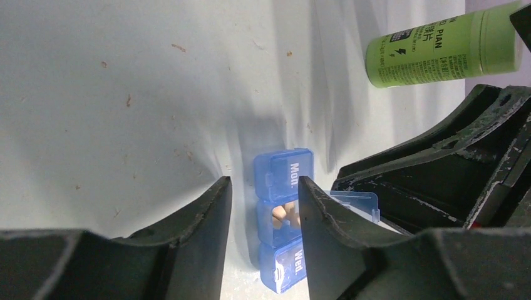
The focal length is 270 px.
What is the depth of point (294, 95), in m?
0.193
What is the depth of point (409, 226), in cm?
17.0
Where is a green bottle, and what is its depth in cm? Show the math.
Position in the image: (465, 46)
Edge pixels: (439, 21), (454, 79)
Size in pixels = √((454 - 439)² + (79 - 21)²) = 60 px
Physical size ≈ 4.7 cm
Depth = focal length × physical size / size in pixels = 270 × 4.7 / 60 = 21.1 cm
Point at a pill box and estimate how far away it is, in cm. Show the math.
Position in the image: (281, 165)
Edge pixels: (283, 150), (285, 200)
Size in pixels = √((285 - 283)² + (200 - 150)²) = 50 px
Physical size ≈ 3.0 cm
Depth = focal length × physical size / size in pixels = 270 × 3.0 / 50 = 16.2 cm
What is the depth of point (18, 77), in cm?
9.6
